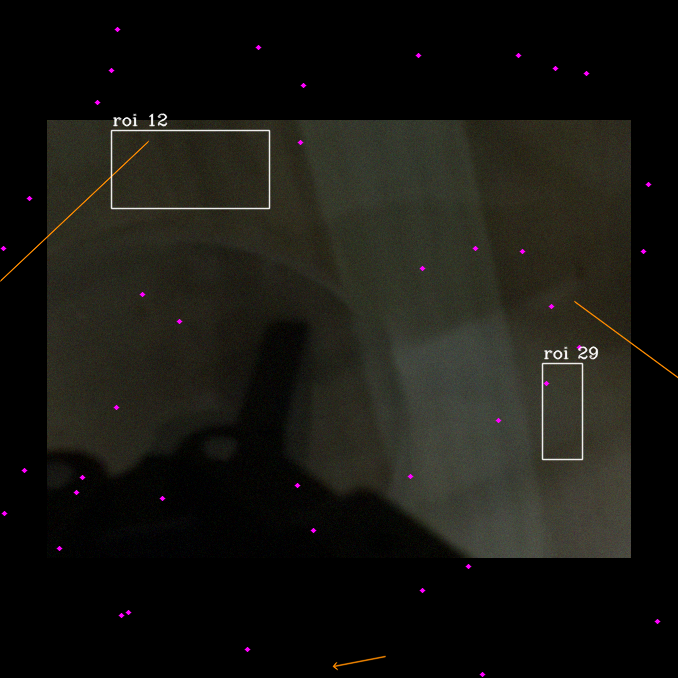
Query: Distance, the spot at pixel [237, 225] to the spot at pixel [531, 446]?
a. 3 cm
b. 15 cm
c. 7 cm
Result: c.
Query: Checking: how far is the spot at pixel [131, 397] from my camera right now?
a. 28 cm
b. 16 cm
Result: b.
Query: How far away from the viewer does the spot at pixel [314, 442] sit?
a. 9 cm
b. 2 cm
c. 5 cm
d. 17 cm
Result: d.
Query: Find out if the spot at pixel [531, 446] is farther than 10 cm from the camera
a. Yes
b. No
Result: a.
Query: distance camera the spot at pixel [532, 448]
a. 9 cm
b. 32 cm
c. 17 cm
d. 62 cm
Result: c.
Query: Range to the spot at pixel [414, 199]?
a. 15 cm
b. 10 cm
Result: a.
